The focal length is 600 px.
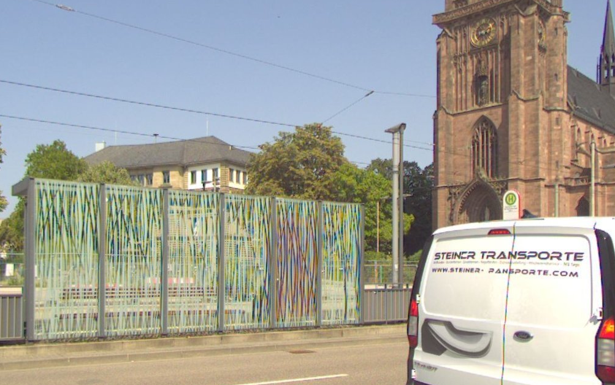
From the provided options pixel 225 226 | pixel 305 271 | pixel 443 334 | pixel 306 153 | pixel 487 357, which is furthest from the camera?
pixel 306 153

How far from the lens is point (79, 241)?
10.0 meters

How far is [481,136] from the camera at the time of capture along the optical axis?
78816mm

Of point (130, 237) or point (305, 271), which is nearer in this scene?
point (130, 237)

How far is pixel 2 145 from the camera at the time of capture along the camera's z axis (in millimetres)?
59002

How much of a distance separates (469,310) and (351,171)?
219ft

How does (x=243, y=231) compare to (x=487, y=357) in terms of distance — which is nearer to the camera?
(x=487, y=357)

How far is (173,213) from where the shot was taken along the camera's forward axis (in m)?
11.2

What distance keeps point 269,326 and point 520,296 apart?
8.75 m

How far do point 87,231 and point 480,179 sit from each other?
70506 mm

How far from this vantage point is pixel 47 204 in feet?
32.1

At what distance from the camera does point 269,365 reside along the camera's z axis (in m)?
9.10

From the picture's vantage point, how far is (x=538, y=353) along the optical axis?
12.6ft

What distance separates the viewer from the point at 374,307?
14.1m

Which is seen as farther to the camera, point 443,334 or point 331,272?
point 331,272

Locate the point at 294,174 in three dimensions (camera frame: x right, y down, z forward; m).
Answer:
(-1.79, -2.13, 79.17)

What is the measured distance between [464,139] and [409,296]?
7751cm

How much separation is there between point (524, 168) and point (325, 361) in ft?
228

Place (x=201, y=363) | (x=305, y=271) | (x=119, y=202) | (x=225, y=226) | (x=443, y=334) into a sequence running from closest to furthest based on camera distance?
(x=443, y=334)
(x=201, y=363)
(x=119, y=202)
(x=225, y=226)
(x=305, y=271)

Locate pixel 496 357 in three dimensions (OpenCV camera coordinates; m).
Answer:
(1.23, 1.03, 4.01)

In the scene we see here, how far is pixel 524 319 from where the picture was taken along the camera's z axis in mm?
3935

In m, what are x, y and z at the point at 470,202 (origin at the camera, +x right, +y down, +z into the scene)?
(20.29, 1.35, 78.93)

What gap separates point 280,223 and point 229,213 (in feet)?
4.29
